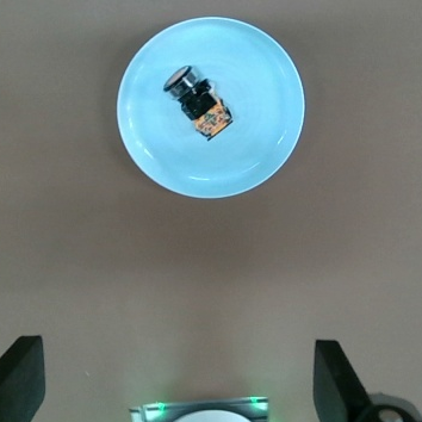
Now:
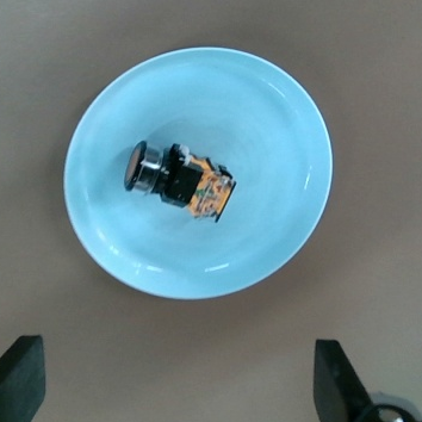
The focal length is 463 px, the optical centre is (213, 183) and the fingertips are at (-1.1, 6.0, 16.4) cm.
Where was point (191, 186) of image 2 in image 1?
[204, 108]
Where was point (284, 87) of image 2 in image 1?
[290, 78]
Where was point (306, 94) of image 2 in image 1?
[301, 86]
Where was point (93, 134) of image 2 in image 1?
[160, 46]
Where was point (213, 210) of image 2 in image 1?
[210, 132]
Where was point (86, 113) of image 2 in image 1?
[163, 31]
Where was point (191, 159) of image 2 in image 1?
[213, 91]
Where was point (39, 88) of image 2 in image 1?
[144, 0]
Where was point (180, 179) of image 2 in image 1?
[200, 100]
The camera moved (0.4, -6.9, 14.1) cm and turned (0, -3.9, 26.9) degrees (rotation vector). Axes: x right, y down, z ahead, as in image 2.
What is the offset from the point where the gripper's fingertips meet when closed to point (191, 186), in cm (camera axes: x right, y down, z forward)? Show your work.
In image 1: (204, 108)
Lens distortion: small
Without the rotation = (204, 108) rotated by (0, 3.9, -26.9) degrees = (201, 113)
Parallax in y = 113 − 186 = -73 px
Pixels from centre = 113 − 183 = -70 px
Depth = (focal length × move down − pixels from centre × move ahead) / parallax = (463 × (-6.9) − (-70) × 14.1) / (-73) = (-3194.7 − (-987)) / (-73) = -2207.7 / (-73) = 30.2 cm
Right of the camera = (x − centre x) × depth / focal length = (191 − 213) × 30.2 / 463 = -1.4 cm
Down from the camera = (y − centre y) × depth / focal length = (186 − 183) × 30.2 / 463 = 0.2 cm
Offset = (right, down, depth) − fingertips = (-1.4, 0.2, 30.2) − (-1.1, 6.0, 16.4) = (-0.3, -5.8, 13.8) cm
Between the fingers? no
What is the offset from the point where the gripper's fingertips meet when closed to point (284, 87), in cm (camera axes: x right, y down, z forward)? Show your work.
In image 1: (290, 78)
Lens distortion: small
Without the rotation = (290, 78) rotated by (0, 3.9, -26.9) degrees = (265, 46)
Parallax in y = 46 − 87 = -41 px
Pixels from centre = 46 − 183 = -137 px
Depth = (focal length × move down − pixels from centre × move ahead) / parallax = (463 × (-6.9) − (-137) × 14.1) / (-41) = (-3194.7 − (-1931.7)) / (-41) = -1263 / (-41) = 30.8 cm
Right of the camera = (x − centre x) × depth / focal length = (284 − 213) × 30.8 / 463 = 4.7 cm
Down from the camera = (y − centre y) × depth / focal length = (87 − 183) × 30.8 / 463 = -6.4 cm
Offset = (right, down, depth) − fingertips = (4.7, -6.4, 30.8) − (-1.1, 6.0, 16.4) = (5.8, -12.4, 14.4) cm
Between the fingers? no
